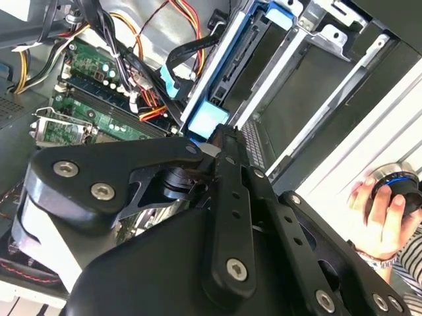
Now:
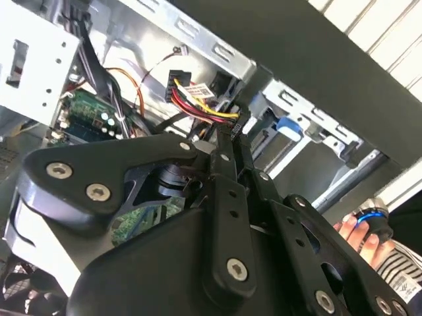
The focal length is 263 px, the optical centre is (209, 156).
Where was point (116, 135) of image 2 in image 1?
[117, 88]
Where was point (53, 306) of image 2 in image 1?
hidden
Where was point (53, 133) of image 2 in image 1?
[56, 86]
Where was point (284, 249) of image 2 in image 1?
on the gripper
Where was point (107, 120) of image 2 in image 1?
[108, 71]
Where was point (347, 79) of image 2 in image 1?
out of view
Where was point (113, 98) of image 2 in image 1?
[107, 32]
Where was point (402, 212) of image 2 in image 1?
out of view
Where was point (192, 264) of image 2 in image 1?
on the gripper
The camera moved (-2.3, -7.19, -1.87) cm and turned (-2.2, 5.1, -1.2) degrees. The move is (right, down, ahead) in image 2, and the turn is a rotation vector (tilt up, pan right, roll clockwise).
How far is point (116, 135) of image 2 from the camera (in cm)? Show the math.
Same point in image 1: (117, 88)
Lens distortion: small
Corrected for the turn = (117, 88) rotated by (2.2, -5.1, 1.2) degrees = (90, 72)
Parallax in y = 72 - 135 = -63 px
Pixels from centre = 72 - 156 = -84 px
Depth = (focal length * move down - pixels from centre * move ahead) / parallax = (263 * (-7.19) - (-84) * (-1.87)) / (-63) = (-1890.97 - 157.08) / (-63) = -2048.05 / (-63) = 32.5 cm
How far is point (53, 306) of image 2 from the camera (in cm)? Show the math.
Same point in image 1: hidden, so can't triangulate
Estimated depth: about 32.6 cm
